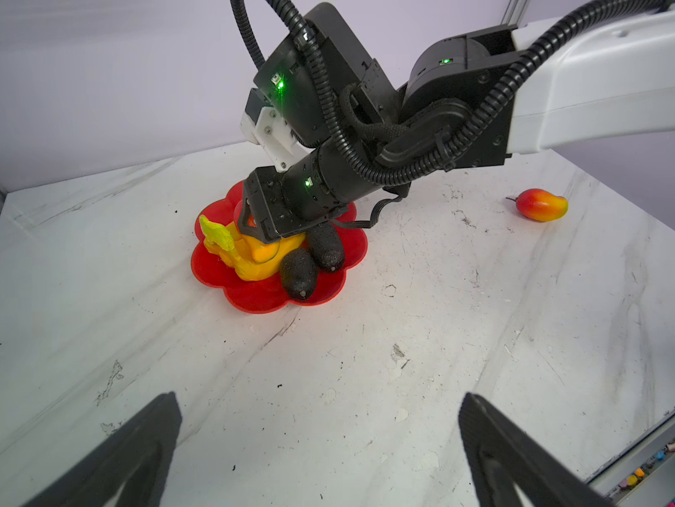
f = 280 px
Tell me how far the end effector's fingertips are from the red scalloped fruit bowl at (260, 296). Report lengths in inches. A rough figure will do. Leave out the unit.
12

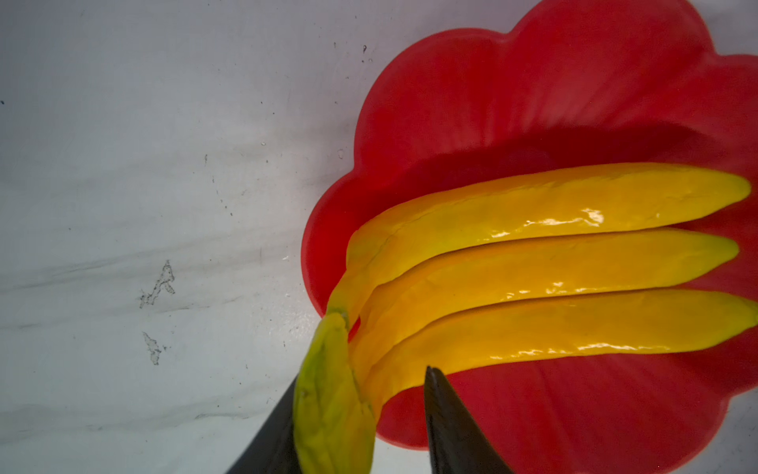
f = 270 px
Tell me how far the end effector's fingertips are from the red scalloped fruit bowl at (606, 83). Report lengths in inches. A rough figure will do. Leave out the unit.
7

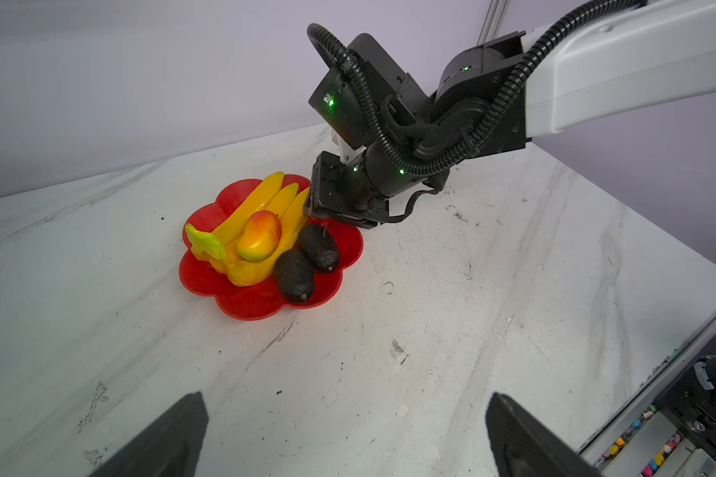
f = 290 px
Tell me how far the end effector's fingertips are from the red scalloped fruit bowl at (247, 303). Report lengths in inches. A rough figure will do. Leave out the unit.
12

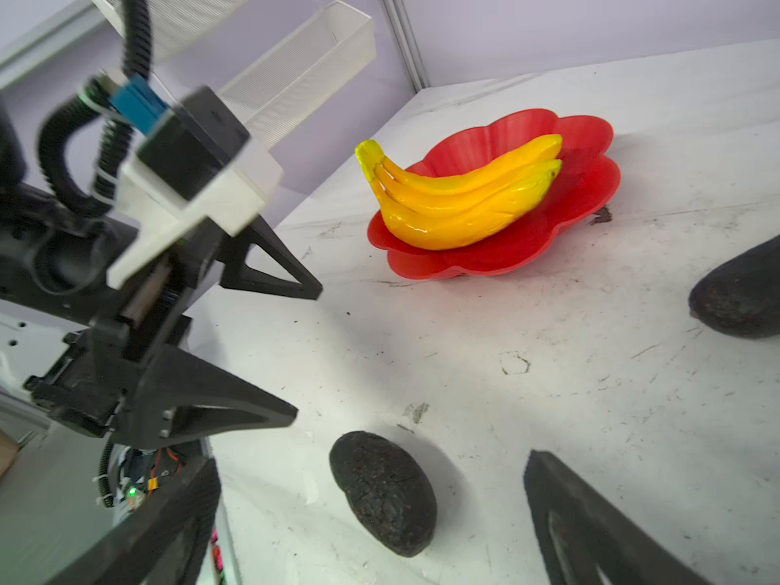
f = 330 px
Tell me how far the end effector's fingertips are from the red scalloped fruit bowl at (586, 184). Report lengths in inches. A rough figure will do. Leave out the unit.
13

